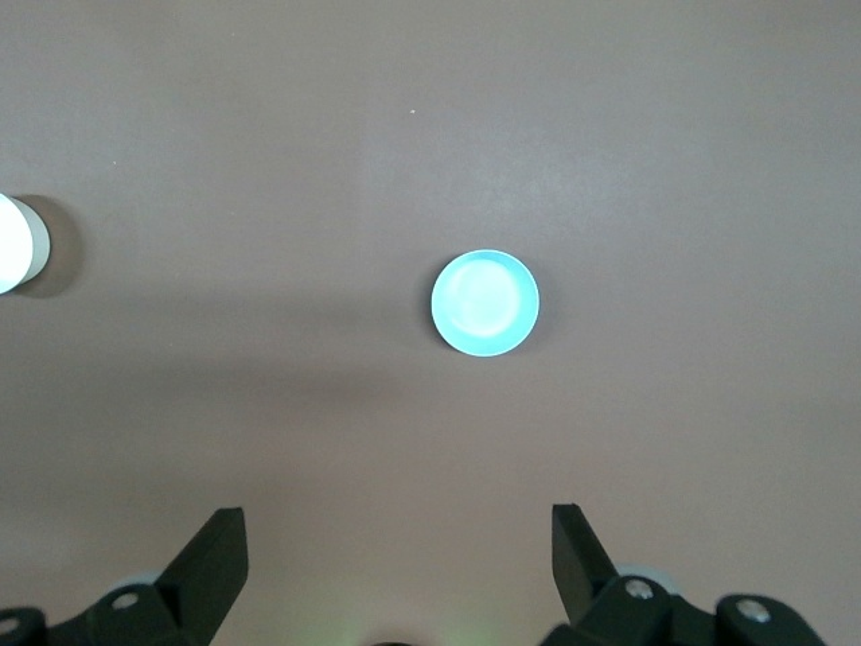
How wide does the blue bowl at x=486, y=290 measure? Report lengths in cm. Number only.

12.0

